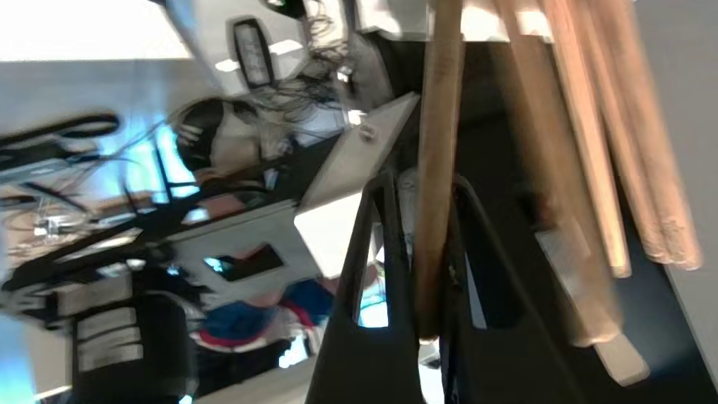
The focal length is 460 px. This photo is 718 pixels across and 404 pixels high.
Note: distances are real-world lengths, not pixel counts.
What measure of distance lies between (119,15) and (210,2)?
41.9 centimetres

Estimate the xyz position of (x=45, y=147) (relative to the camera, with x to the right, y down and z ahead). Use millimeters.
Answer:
(-769, -132, 1138)

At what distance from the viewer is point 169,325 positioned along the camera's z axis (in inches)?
13.35

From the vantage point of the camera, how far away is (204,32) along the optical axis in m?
0.576

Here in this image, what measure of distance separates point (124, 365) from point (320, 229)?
0.163 meters

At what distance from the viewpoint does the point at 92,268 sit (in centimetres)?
32.3

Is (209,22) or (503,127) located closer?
(503,127)

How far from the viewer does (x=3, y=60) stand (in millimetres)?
850

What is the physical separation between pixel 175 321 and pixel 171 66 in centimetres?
83.2

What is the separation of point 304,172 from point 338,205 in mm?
37

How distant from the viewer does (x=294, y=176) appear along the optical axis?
1.058 feet

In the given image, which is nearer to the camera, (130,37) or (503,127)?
(503,127)

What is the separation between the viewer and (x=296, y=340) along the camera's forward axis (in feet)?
5.051

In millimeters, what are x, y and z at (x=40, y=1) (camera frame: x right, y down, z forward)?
(-521, -329, 764)

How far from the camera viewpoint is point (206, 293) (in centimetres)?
38.7

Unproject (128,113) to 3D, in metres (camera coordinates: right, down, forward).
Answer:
(-0.566, -0.218, 1.143)

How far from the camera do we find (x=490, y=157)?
0.313 meters

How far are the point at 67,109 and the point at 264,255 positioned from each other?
933 millimetres

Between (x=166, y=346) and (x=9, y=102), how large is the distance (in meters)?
0.914

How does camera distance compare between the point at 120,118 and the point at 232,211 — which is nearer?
the point at 232,211

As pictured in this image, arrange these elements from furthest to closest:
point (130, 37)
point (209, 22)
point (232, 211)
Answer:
point (130, 37) → point (209, 22) → point (232, 211)

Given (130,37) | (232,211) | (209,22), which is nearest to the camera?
(232,211)

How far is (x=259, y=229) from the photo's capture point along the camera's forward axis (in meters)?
0.329
